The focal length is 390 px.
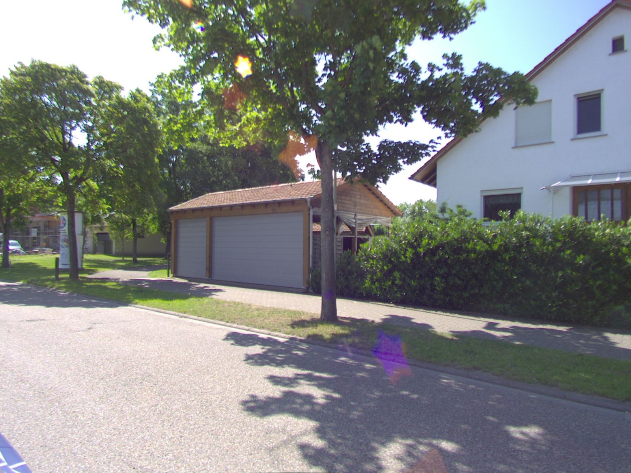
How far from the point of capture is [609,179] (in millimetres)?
11895

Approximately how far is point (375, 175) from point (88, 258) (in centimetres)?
3980

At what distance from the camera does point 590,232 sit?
27.0 ft

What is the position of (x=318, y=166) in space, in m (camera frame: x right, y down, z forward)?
(0.05, -1.38, 8.01)

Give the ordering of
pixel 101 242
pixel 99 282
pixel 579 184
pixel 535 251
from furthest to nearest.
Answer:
pixel 101 242, pixel 99 282, pixel 579 184, pixel 535 251

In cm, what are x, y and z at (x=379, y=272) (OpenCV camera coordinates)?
(177, 97, 1115)

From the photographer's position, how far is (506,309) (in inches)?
356

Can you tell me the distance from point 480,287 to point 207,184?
27.7 metres

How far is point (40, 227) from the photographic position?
2146 inches

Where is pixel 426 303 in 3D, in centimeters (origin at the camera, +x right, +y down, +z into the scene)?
(282, 165, 1017)

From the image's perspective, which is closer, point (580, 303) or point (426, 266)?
point (580, 303)

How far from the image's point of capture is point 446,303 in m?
9.77

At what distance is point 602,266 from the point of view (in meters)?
8.11

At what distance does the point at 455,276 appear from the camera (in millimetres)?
9717

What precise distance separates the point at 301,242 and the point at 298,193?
1850mm

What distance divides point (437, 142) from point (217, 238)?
36.2 feet

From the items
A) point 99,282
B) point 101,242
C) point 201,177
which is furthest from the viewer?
point 101,242

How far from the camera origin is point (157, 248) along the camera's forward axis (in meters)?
47.5

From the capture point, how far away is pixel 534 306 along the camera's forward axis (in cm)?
859

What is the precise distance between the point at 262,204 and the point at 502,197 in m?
8.39

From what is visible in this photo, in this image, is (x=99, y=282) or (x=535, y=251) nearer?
(x=535, y=251)

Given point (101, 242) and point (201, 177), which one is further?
point (101, 242)

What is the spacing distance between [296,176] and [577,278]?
39.0 metres
